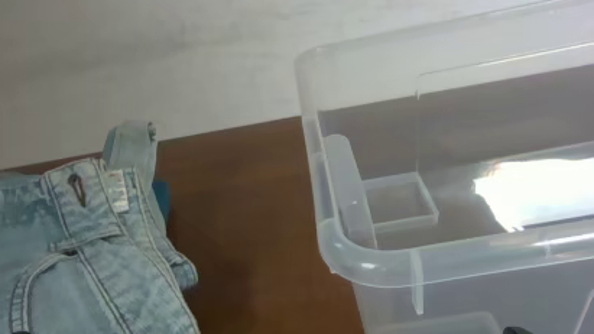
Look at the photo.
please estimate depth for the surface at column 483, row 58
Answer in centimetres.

39.3 cm

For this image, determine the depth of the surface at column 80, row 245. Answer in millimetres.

290 mm

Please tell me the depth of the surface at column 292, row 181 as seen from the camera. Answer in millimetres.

489 mm

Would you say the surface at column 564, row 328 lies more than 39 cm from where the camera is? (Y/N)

N

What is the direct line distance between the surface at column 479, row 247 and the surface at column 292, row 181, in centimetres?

33.6 cm

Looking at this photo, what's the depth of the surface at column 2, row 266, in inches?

11.2 in

